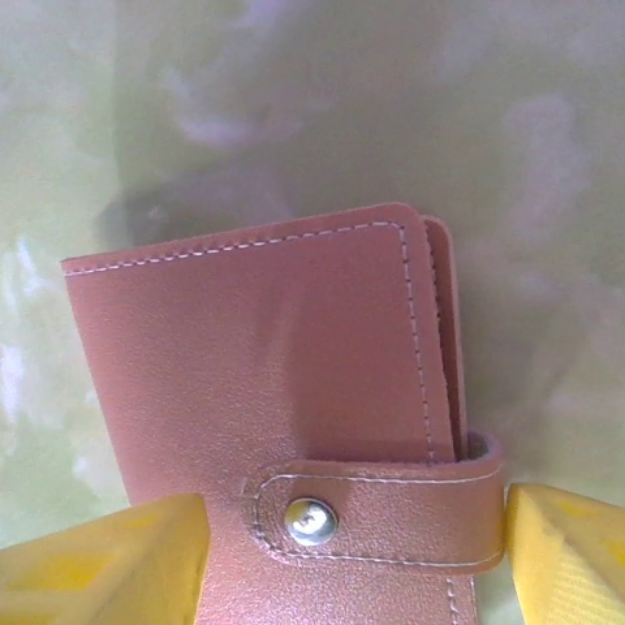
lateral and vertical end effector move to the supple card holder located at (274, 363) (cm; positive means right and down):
-1.4, -2.9
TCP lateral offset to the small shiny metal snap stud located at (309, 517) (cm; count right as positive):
-0.8
